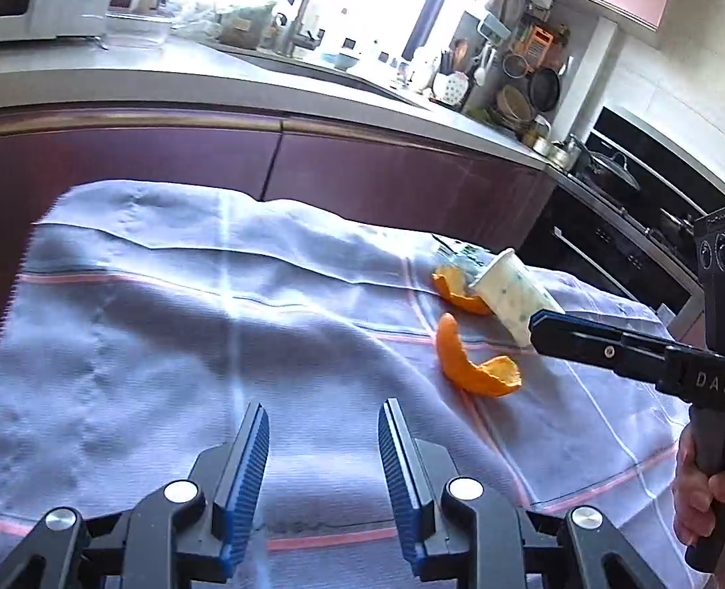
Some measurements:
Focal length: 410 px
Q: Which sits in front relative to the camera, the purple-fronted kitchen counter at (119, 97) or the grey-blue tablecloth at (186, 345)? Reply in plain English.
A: Between the purple-fronted kitchen counter at (119, 97) and the grey-blue tablecloth at (186, 345), the one more in the foreground is the grey-blue tablecloth.
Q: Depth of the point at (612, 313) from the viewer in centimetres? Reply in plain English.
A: From the lens, the point at (612, 313) is about 55.7 cm away.
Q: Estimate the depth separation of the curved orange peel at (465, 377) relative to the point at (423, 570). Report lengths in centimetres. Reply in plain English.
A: The curved orange peel at (465, 377) is farther from the camera than the point at (423, 570) by 20.8 cm.
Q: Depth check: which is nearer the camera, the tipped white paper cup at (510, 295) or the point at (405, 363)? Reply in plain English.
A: Between the point at (405, 363) and the tipped white paper cup at (510, 295), the nearer to the camera turns out to be the point at (405, 363).
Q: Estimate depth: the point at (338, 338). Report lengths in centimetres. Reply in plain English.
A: From the lens, the point at (338, 338) is about 25.7 cm away.
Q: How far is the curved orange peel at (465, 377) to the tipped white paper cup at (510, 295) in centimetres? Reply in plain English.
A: Measured point to point, the curved orange peel at (465, 377) and the tipped white paper cup at (510, 295) are 10.0 cm apart.
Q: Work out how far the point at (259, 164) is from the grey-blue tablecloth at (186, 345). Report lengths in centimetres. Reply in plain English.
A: The point at (259, 164) and the grey-blue tablecloth at (186, 345) are 46.9 cm apart.
